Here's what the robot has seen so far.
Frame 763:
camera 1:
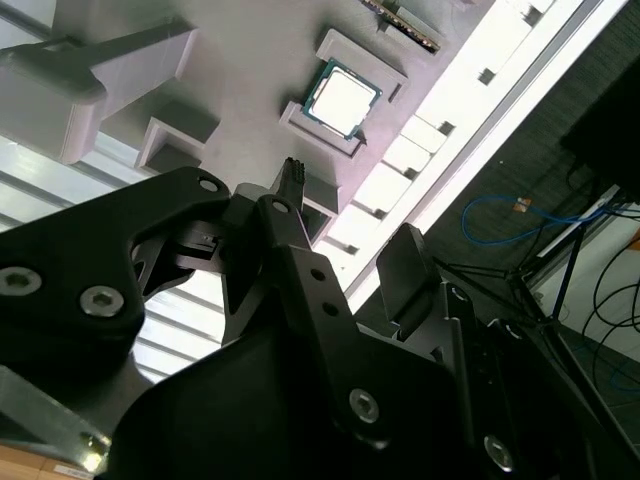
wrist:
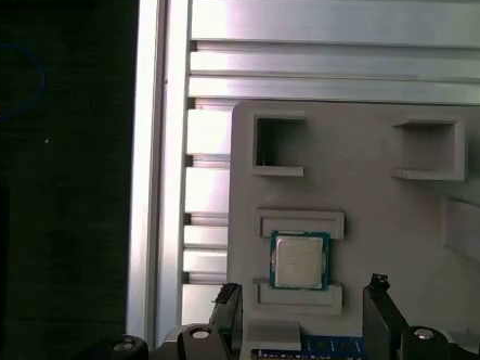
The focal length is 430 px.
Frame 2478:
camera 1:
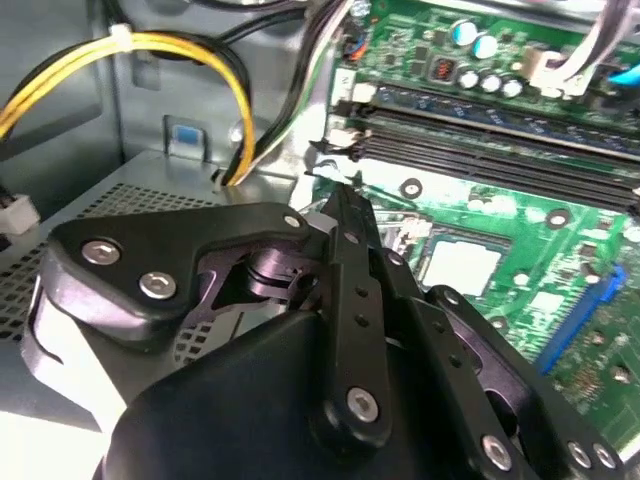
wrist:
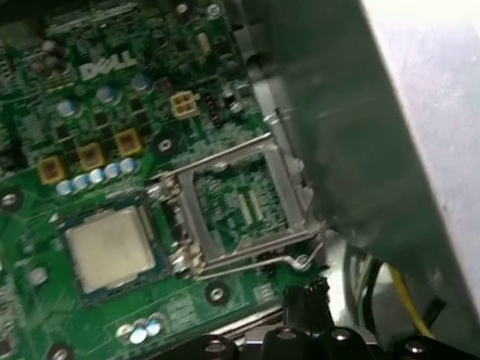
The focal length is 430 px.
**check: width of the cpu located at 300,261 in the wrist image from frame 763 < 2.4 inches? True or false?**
true

